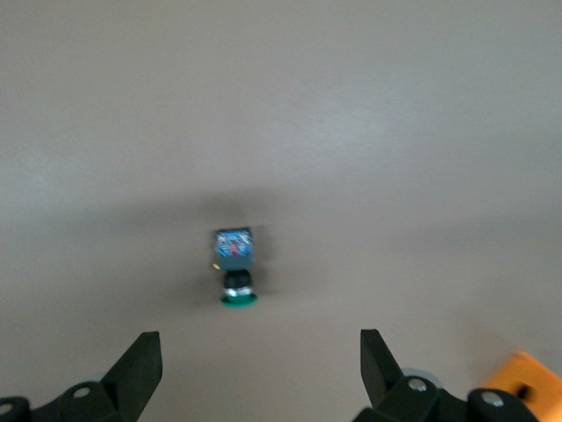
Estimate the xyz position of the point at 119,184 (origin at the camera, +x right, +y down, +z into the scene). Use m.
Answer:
(-0.168, -0.029, 0.348)

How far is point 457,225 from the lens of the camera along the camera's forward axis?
358 mm

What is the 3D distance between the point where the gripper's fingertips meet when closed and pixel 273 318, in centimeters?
21.2

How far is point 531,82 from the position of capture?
34.0cm

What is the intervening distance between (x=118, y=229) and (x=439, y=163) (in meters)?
0.340

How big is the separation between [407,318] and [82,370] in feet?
1.190

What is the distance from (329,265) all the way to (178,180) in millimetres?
180

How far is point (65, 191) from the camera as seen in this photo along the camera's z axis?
348 millimetres

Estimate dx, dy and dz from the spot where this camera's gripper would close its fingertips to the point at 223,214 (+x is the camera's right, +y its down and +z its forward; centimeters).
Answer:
(-5.1, -5.7, 19.0)

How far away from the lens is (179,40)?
33.0 centimetres

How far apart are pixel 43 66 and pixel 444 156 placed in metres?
0.412

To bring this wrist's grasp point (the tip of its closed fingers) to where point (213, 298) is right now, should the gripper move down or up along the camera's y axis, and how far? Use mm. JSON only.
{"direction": "down", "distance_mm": 33}

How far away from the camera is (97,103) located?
0.337 m

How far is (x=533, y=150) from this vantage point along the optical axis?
34.9 centimetres

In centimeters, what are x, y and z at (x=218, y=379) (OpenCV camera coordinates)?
(-7.2, 18.6, 37.6)

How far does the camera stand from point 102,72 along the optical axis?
33.3 cm

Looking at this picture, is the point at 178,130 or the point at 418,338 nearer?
the point at 178,130

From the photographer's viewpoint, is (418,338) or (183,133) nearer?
(183,133)

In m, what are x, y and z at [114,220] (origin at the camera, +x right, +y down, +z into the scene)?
(-0.176, 0.008, 0.353)

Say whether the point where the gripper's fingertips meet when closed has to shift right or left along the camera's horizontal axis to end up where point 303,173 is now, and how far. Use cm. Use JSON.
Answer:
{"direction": "right", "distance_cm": 3.2}

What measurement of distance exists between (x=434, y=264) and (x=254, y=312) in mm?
200

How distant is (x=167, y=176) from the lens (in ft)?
1.140

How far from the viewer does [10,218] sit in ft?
1.150

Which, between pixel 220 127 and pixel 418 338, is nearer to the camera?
pixel 220 127

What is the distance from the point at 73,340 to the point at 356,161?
36.1 cm
